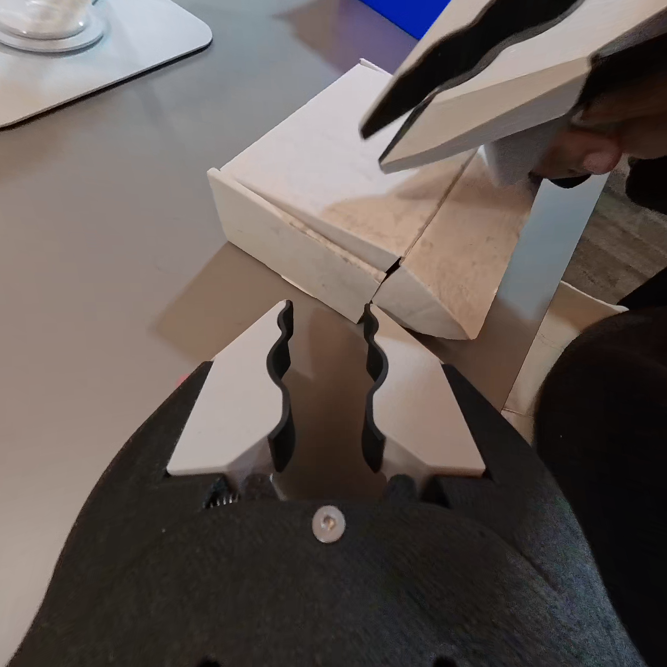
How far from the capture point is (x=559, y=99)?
0.295 feet

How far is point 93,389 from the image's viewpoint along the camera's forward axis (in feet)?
0.47

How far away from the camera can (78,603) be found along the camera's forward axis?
4.4cm

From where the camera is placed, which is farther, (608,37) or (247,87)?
(247,87)

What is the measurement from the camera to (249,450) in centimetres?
6.6

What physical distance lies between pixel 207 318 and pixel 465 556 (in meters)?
0.16

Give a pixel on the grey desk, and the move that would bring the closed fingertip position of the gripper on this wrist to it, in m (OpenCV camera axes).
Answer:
(90, 252), offset (-0.148, -0.035, 0.018)

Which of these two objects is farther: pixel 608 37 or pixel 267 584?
pixel 608 37

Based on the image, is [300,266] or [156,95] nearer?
[300,266]

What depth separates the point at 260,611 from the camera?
0.133 ft

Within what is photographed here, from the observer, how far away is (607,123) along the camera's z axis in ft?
0.44

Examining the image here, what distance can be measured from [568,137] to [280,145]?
0.15 metres

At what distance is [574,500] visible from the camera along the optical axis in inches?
7.97

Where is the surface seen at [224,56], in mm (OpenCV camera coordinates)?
(-103, -261, 263)

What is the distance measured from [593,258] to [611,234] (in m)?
0.24

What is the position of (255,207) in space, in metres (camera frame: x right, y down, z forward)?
(-0.040, -0.064, 0.142)

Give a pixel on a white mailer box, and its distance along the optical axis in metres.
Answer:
(317,187), 0.143 metres

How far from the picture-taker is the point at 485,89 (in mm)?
92

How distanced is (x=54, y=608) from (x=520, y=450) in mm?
93
